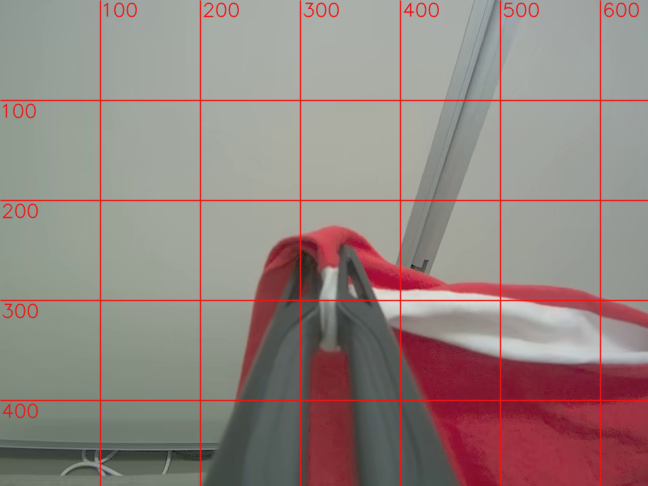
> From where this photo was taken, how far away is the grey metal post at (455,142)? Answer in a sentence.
Looking through the camera, the grey metal post at (455,142) is about 0.456 metres away.
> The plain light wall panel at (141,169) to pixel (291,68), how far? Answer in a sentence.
Between the plain light wall panel at (141,169) and pixel (291,68), the distance is 0.226 metres.
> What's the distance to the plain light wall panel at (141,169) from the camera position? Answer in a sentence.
The estimated depth of the plain light wall panel at (141,169) from the camera is 0.418 metres.
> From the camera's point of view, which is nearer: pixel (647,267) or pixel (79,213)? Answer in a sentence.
Looking at pixel (647,267) and pixel (79,213), the camera sits closer to pixel (79,213).
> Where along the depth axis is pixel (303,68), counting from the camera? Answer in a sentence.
The z-distance from the camera to pixel (303,68) is 0.395 metres.
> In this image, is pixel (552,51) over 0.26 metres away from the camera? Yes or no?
yes
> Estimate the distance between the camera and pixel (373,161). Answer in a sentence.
The depth of pixel (373,161) is 0.449 metres.
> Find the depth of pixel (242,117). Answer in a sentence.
The range from the camera to pixel (242,117) is 0.408 metres.
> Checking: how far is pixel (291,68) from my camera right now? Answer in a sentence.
The camera depth at pixel (291,68) is 0.394 metres.
